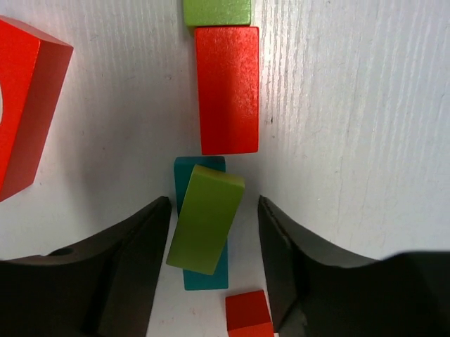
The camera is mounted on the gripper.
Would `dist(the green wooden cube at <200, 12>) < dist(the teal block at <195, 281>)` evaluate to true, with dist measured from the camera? yes
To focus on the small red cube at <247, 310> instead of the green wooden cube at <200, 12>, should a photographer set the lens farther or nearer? farther
